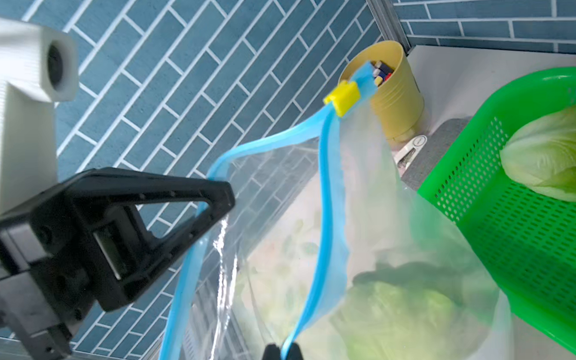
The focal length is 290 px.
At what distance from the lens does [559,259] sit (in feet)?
1.16

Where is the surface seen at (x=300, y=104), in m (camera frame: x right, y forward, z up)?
(0.028, 0.687, 0.163)

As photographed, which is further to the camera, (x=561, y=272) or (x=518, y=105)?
(x=518, y=105)

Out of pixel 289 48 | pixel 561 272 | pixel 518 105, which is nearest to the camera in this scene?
pixel 561 272

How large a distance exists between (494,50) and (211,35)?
53.6 cm

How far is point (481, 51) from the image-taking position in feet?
1.89

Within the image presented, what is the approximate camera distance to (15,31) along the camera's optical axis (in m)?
0.12

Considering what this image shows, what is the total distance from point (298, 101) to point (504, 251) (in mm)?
467

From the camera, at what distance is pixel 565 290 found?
1.110 feet

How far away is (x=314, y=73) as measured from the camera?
67.5 centimetres

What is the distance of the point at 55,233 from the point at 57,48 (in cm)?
7.7

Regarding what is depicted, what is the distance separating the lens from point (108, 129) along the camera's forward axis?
1.667ft

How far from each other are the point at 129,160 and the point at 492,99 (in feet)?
1.96

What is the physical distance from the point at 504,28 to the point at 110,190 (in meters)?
0.66

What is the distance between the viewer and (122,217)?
0.14 metres

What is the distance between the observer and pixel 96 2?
0.44 meters

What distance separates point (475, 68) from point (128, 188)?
2.088 feet

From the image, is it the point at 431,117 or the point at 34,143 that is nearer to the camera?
the point at 34,143

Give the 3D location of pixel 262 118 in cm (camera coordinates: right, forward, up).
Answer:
(-5.8, 65.4, 12.7)

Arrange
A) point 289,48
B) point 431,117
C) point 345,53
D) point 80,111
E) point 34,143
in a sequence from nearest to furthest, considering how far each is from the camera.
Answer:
point 34,143, point 80,111, point 431,117, point 289,48, point 345,53

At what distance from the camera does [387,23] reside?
0.69 m

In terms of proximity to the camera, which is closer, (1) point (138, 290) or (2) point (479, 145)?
(1) point (138, 290)

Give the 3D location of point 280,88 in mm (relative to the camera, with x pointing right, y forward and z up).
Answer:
(-17, 649, 188)
